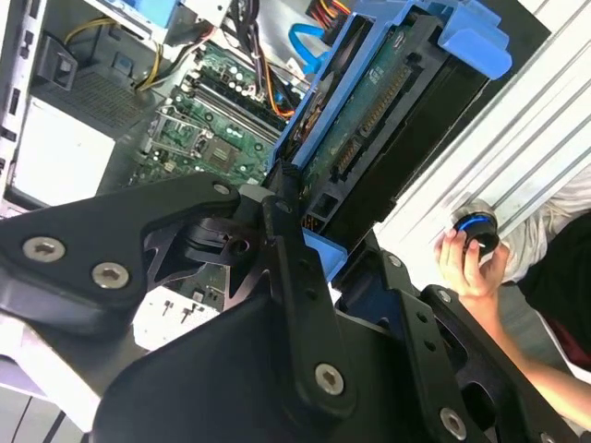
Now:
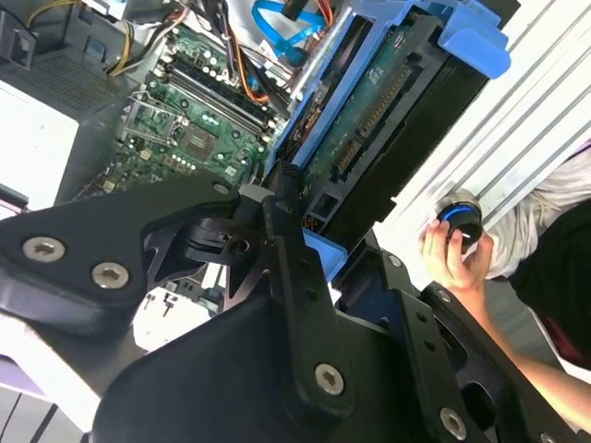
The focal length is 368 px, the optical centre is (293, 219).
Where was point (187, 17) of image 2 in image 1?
[215, 34]
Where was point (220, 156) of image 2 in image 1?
[242, 168]
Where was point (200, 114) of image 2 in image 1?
[224, 128]
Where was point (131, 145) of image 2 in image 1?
[156, 157]
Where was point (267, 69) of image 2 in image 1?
[294, 86]
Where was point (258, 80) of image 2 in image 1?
[284, 96]
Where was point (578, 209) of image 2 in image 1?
[588, 215]
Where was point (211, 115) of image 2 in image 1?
[235, 129]
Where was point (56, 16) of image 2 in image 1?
[88, 34]
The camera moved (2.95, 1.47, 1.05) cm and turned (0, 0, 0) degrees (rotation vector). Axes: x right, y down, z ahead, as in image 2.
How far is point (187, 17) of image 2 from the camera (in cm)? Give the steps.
Same point in image 1: (215, 34)
Lens distortion: small
With the camera's turn undone = (215, 34) rotated by (0, 0, 0) degrees = (215, 34)
Parallax in x = 215 - 187 = 28 px
Pixels from centre = 215 - 293 = -78 px
Depth = (focal length * move right - pixels from centre * move ahead) / parallax = (368 * 2.95 - (-78) * 1.05) / 28 = (1085.6 - (-81.9)) / 28 = 1167.5 / 28 = 41.7 cm
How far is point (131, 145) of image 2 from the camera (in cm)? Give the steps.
Same point in image 1: (156, 157)
Lens distortion: small
With the camera's turn undone = (156, 157) rotated by (0, 0, 0) degrees = (156, 157)
Parallax in x = 156 - 131 = 25 px
Pixels from centre = 156 - 293 = -137 px
Depth = (focal length * move right - pixels from centre * move ahead) / parallax = (368 * 2.95 - (-137) * 1.05) / 25 = (1085.6 - (-143.85)) / 25 = 1229.45 / 25 = 49.2 cm
